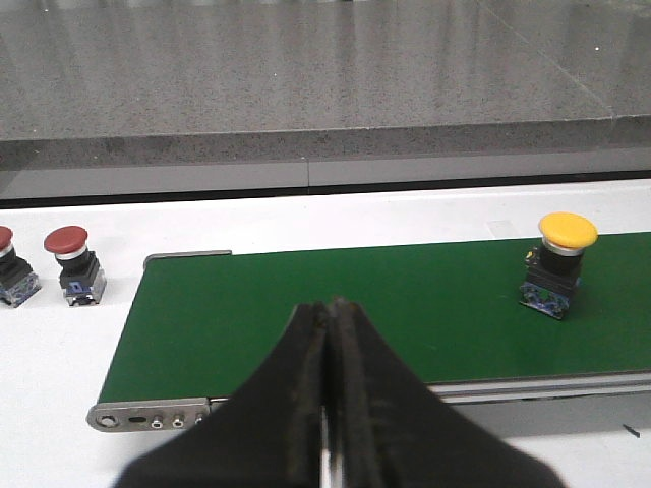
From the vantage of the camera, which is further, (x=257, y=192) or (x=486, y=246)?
(x=257, y=192)

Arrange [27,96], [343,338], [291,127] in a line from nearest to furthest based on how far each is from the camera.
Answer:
1. [343,338]
2. [291,127]
3. [27,96]

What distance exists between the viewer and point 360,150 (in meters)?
0.620

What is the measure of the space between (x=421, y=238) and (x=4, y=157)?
1.670 ft

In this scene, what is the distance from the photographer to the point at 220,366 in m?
0.358

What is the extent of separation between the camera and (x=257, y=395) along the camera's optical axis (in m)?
0.076

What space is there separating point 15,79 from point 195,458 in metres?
0.855

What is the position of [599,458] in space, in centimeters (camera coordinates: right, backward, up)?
(20.0, -36.8, -17.3)

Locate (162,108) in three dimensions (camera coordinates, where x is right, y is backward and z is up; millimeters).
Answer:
(-215, -655, 148)

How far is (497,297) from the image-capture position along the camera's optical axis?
1.332 ft

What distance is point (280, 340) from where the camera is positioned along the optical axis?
97 millimetres

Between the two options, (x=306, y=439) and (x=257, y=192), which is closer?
(x=306, y=439)

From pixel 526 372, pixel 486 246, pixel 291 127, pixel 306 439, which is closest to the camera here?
pixel 306 439

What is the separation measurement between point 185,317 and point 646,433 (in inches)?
14.39

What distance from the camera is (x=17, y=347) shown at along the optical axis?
46.3 cm

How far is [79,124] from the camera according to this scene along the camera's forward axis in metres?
0.621

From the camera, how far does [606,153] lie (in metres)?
0.639

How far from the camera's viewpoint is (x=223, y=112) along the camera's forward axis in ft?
2.110

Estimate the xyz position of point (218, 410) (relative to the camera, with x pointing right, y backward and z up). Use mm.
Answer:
(-16, -72, -27)

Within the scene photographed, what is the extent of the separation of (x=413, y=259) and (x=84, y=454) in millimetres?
303

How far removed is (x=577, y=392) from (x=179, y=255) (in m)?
0.338

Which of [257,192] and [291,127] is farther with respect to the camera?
[257,192]

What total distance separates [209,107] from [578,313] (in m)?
0.491
